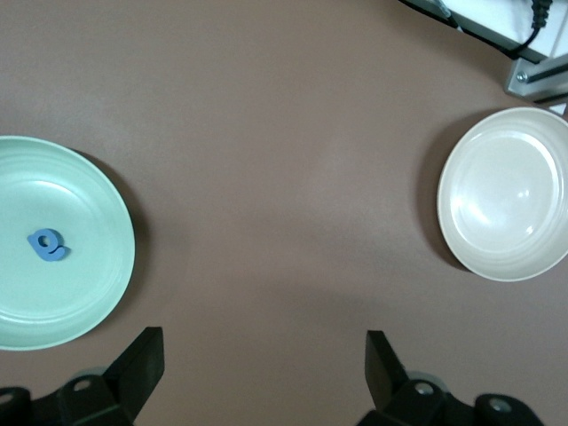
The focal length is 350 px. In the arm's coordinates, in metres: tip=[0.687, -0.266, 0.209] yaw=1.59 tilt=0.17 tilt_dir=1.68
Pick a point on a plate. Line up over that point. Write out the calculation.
Plate: pixel (54, 190)
Going straight down, the gripper lands at: (245, 260)
Gap right in the picture ≈ -0.184 m
Gap up in the picture ≈ 0.080 m
Picture right, in the arm's axes = (cos(yaw), sin(yaw)) = (cos(1.59), sin(1.59)) = (-0.019, 1.000)
Picture up, in the arm's axes = (-sin(yaw), cos(yaw)) = (-1.000, -0.019)
Move = gap right · picture right + gap up · picture up = -0.184 · (-0.019, 1.000) + 0.080 · (-1.000, -0.019) = (-0.077, -0.186) m
New position = tip + move = (0.687, -0.266) + (-0.077, -0.186) = (0.610, -0.452) m
Distance to move = √((-0.077)² + (-0.186)²) = 0.201 m
Lined up before the move (within 0.02 m)? 0.201 ≥ 0.02, so no
